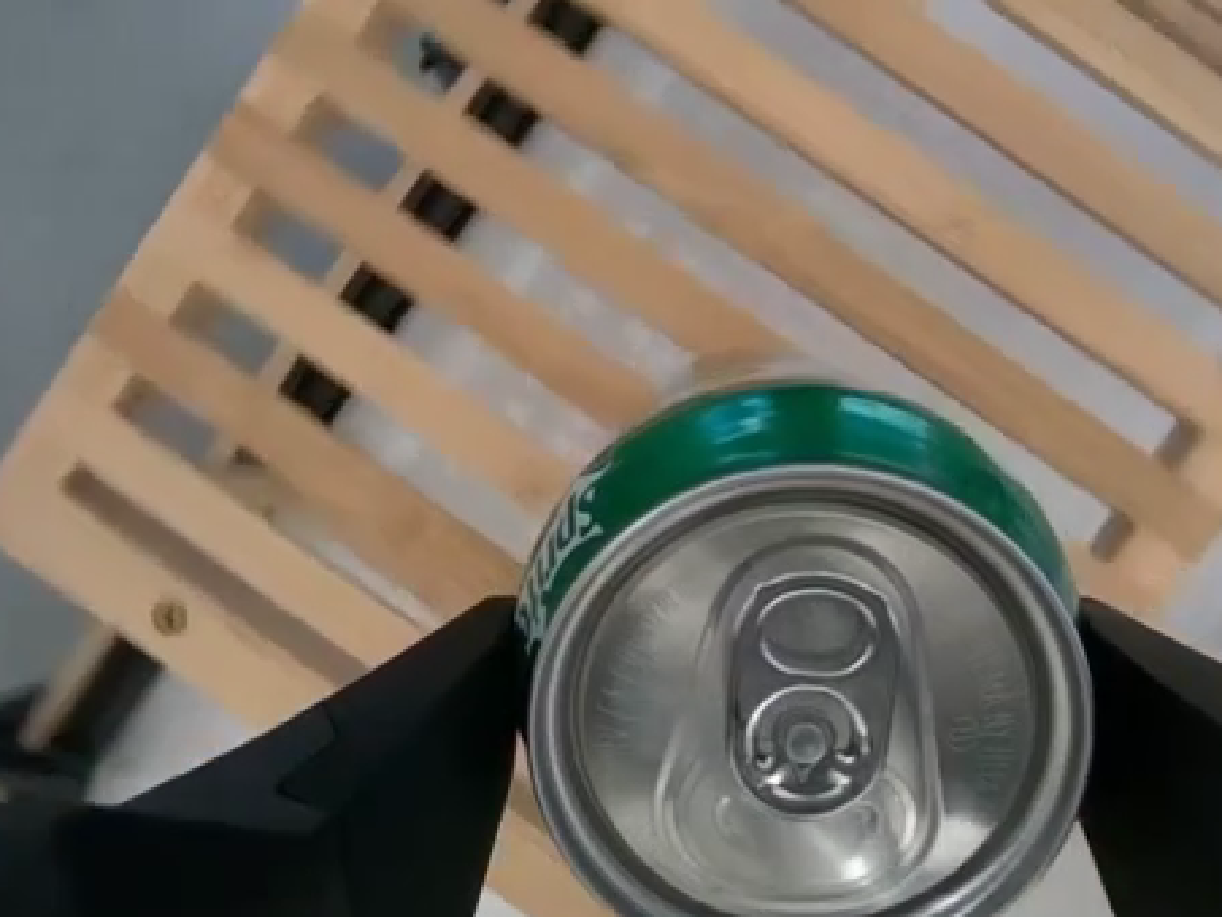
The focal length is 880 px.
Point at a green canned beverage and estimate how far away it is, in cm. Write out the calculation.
Pixel: (798, 599)
Opposite edges: (535, 697), (1079, 647)
Span in pixels = √((1079 − 535)² + (697 − 647)²) = 546 px
True span ≈ 5.3 cm
Distance from the camera = focal length × true span / span in pixels = 880 × 5.3 / 546 = 8.5 cm
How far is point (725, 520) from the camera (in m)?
0.084
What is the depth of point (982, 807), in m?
0.087
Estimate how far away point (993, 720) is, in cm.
8.6
